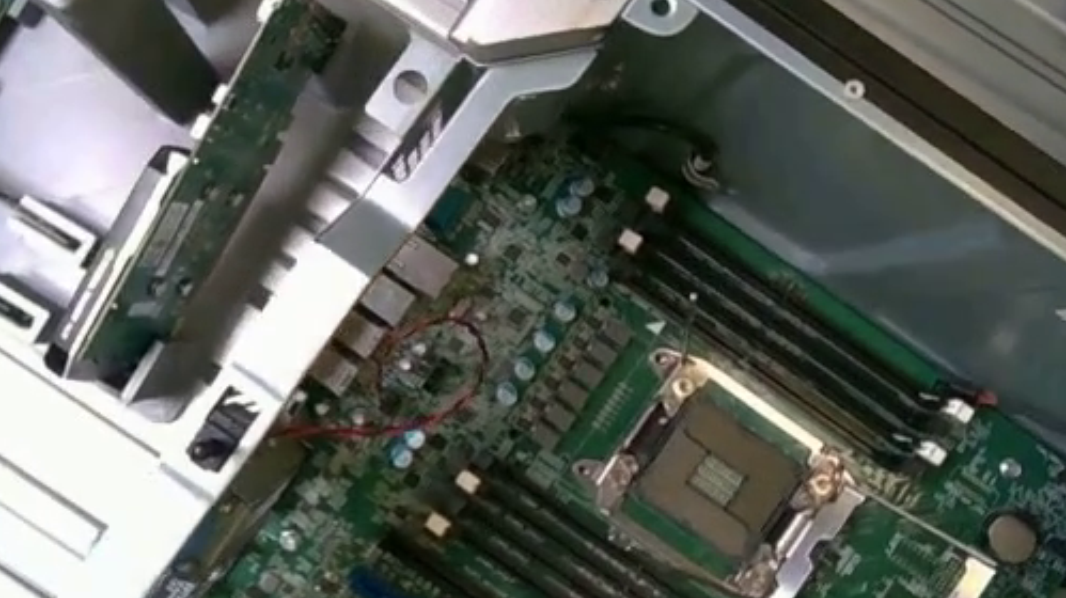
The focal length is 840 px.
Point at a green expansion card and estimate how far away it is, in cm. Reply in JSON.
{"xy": [174, 227], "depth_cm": 29.9}
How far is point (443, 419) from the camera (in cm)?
34.8
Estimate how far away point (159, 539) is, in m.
0.20
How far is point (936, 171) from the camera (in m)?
0.20
